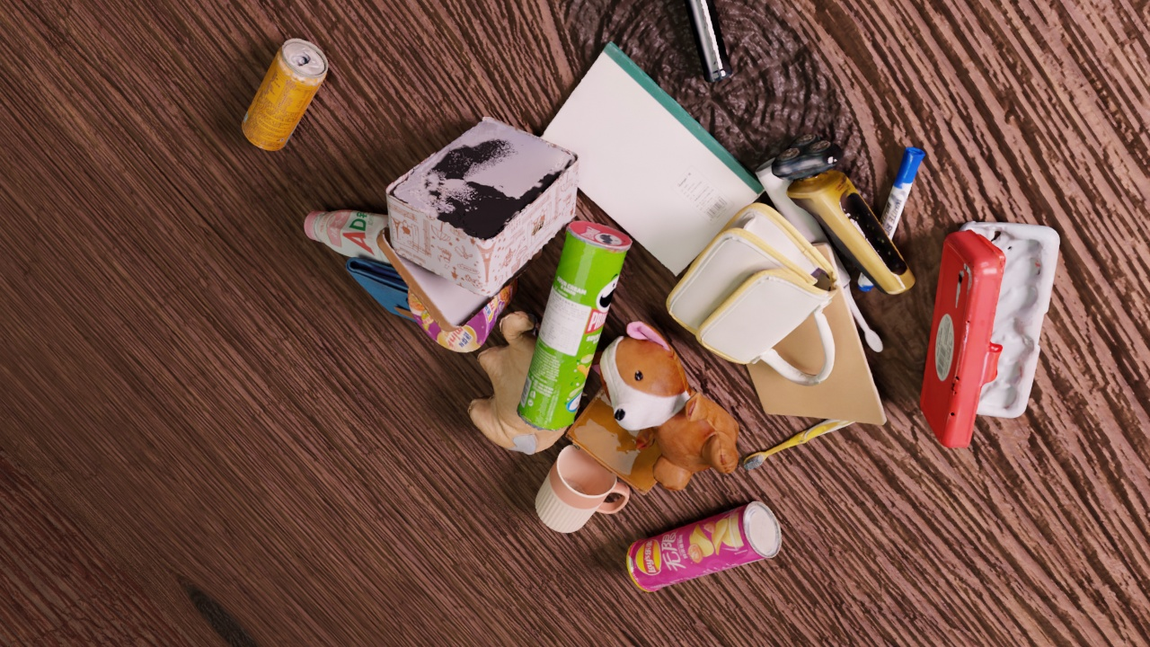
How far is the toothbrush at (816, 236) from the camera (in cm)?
79.9
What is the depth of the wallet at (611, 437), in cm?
104.6
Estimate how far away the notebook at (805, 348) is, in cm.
85.3
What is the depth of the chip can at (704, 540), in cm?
106.6
